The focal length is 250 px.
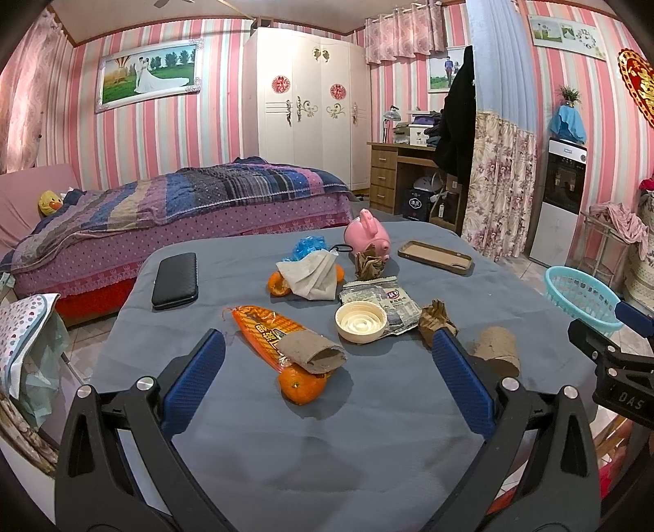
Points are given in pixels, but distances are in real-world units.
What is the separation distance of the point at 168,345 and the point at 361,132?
333.1 centimetres

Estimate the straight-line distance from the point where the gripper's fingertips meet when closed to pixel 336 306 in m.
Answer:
0.22

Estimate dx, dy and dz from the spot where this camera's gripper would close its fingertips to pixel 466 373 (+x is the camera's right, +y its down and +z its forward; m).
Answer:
(0.051, 0.006, -0.056)

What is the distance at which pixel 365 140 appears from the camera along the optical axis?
3065mm

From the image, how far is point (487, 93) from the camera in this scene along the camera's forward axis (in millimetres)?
873

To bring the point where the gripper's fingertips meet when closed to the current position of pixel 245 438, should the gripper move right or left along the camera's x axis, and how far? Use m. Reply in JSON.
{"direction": "left", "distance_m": 0.071}

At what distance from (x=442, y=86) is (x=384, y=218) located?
5.476ft

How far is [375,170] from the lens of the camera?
2.57 metres

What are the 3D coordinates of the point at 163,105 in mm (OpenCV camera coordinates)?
(-1869, -1772, 2032)

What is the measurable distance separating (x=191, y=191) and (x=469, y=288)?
1222 mm

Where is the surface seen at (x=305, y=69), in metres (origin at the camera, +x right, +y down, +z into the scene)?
(-0.239, -2.167, 2.268)

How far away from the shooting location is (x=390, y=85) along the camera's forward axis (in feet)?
8.47

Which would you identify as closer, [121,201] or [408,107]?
[121,201]

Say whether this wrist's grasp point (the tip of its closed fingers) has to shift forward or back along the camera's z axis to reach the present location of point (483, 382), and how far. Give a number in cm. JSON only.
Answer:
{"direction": "back", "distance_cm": 6.5}

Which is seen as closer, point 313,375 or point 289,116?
point 313,375

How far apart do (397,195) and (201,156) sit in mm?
2304

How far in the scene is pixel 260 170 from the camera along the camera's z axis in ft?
4.95

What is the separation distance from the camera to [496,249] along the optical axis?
1.33m

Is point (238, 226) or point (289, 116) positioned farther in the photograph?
point (289, 116)

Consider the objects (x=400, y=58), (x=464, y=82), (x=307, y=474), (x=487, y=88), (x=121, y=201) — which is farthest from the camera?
(x=400, y=58)

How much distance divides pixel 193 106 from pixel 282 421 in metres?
3.21

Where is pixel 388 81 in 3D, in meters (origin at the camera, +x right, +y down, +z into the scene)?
(0.796, -2.296, 2.582)

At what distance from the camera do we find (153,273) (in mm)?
413

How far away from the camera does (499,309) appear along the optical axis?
1.050ft

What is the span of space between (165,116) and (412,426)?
3.26m

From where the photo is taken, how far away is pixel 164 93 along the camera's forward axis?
6.453 feet

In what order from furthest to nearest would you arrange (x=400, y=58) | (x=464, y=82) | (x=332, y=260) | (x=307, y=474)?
(x=400, y=58) > (x=464, y=82) > (x=332, y=260) > (x=307, y=474)
